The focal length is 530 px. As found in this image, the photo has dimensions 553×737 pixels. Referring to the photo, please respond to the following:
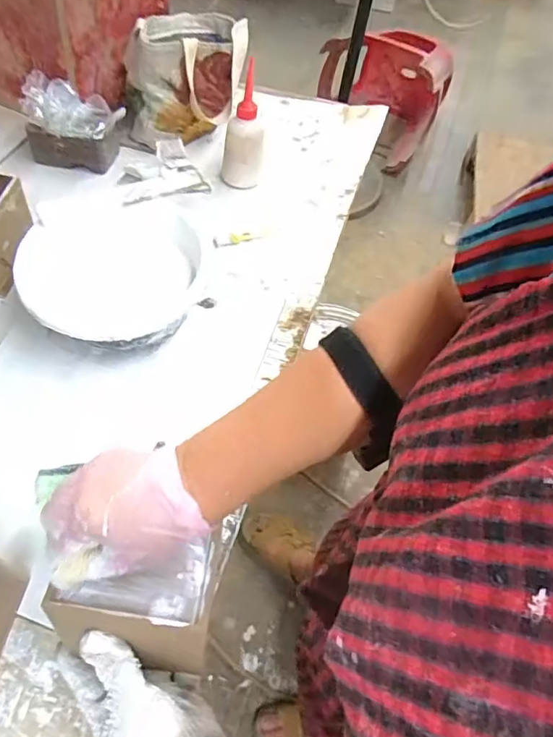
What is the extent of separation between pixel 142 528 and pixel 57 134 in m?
0.675

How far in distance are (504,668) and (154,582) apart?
263mm

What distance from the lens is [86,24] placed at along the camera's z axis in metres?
0.739

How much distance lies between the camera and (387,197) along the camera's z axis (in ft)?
6.250

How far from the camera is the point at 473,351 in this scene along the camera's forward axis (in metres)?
0.233

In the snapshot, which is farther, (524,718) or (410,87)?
(410,87)

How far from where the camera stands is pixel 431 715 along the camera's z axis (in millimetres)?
175

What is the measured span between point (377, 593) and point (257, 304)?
0.505 meters

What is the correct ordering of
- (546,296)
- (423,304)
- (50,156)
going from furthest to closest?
(50,156) > (423,304) > (546,296)

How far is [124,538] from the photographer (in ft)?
1.016

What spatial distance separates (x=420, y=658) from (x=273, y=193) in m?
0.738

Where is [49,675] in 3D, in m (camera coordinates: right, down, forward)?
(-0.193, 0.261, 0.423)

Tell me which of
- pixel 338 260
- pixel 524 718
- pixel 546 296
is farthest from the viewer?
pixel 338 260

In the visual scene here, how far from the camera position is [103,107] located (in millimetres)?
777

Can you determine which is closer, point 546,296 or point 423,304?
point 546,296

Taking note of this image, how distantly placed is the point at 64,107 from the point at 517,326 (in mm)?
761

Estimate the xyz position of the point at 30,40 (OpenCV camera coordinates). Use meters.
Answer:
(-0.369, -0.491, 0.759)

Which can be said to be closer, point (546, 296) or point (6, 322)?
point (546, 296)

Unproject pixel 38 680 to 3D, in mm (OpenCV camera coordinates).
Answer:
(-201, 264, 419)

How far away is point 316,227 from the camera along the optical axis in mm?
777

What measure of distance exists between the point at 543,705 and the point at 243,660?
1.052 metres

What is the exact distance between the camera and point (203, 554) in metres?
0.383

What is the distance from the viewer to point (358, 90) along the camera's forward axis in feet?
7.717
